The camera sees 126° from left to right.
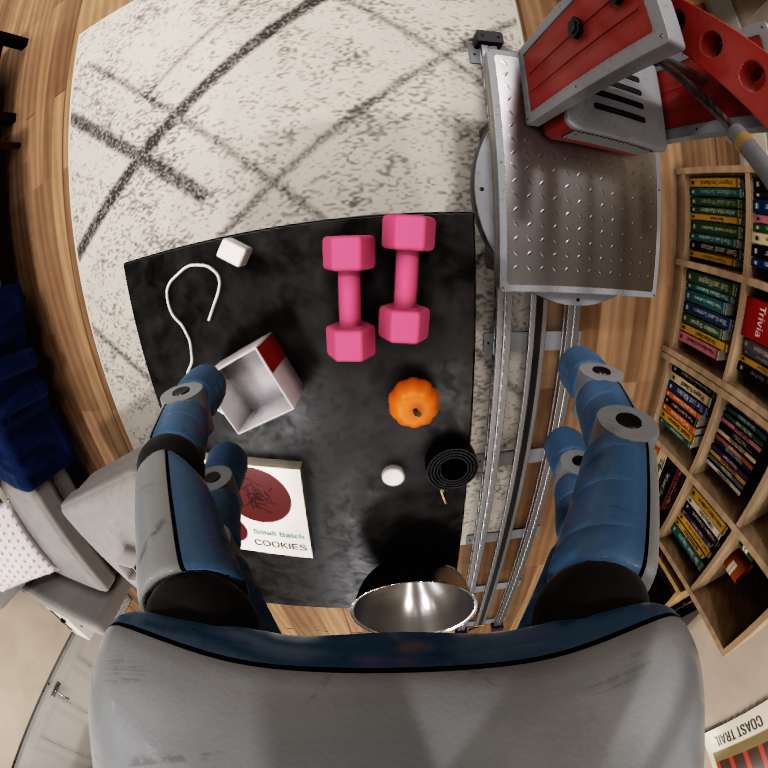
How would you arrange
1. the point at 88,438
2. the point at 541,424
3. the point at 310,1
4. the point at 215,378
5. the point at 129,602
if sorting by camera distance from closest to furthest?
the point at 215,378, the point at 310,1, the point at 541,424, the point at 88,438, the point at 129,602

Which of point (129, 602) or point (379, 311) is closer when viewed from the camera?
point (379, 311)

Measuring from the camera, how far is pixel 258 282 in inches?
17.99

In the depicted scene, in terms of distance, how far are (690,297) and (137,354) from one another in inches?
72.29

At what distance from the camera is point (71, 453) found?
100.1cm

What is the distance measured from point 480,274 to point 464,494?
0.570 metres

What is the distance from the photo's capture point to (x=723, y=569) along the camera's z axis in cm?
64.5

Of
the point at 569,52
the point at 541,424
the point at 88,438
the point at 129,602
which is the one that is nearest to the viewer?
the point at 569,52

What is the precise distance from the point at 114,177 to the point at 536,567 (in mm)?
2309

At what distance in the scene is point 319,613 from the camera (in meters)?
1.597

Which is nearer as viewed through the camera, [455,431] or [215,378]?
[215,378]

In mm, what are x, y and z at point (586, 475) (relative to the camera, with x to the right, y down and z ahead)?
(41, 19, 61)

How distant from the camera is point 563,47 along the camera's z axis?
285 mm

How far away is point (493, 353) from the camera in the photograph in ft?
3.135

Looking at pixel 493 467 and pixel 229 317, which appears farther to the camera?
pixel 493 467

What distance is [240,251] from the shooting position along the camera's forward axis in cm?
41.0

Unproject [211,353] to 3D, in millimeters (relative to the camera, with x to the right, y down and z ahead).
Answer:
(-271, -48, 502)

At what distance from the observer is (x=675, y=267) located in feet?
2.698

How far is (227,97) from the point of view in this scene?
25.83 inches

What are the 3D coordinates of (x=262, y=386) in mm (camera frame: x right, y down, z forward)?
(-189, 4, 522)

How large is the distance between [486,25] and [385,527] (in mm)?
1294

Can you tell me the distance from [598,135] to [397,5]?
0.699 m

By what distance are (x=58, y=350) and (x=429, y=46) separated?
165.7 centimetres
